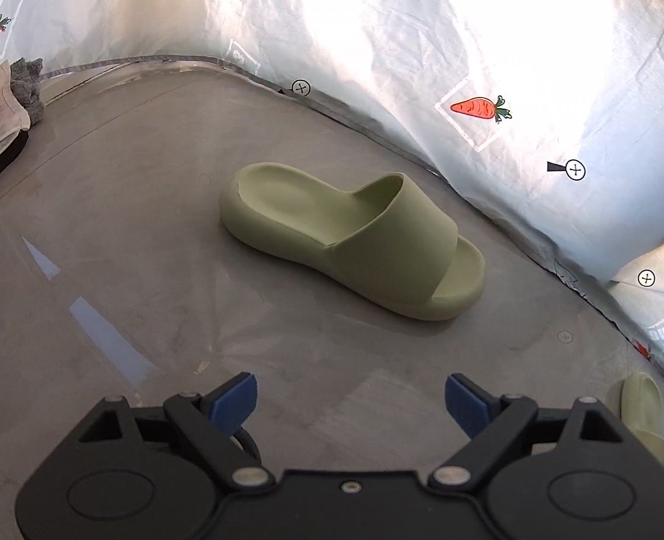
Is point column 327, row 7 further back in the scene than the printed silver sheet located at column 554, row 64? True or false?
true

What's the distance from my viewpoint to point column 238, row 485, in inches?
2.1 inches.

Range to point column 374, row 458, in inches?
About 8.4 inches.

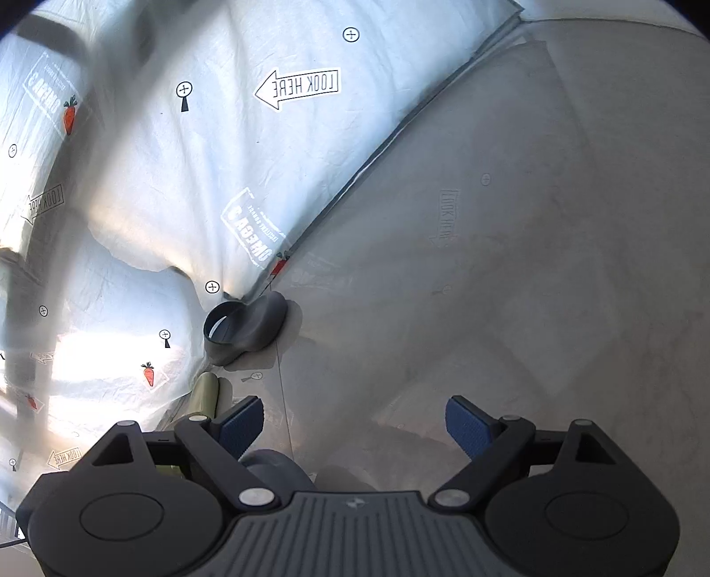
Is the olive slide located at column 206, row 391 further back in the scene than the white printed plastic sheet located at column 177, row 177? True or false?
true

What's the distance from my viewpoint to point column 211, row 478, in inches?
2.4 inches.

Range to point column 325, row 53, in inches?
About 16.1 inches.

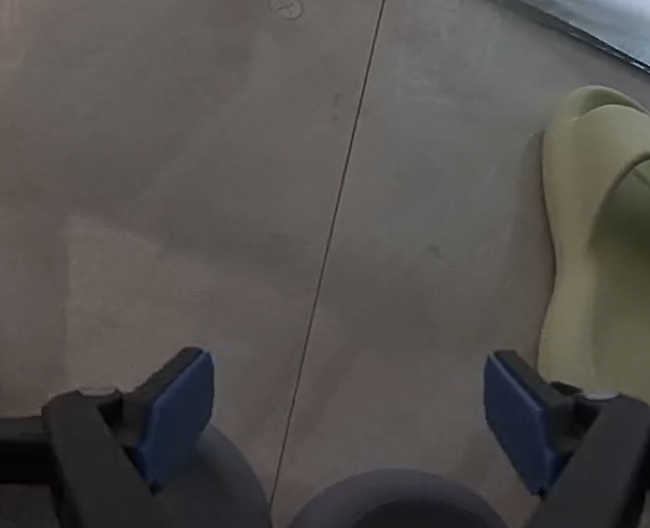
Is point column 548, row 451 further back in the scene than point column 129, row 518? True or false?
true

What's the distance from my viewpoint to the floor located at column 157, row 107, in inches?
13.1 inches.

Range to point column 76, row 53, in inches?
About 13.2 inches.

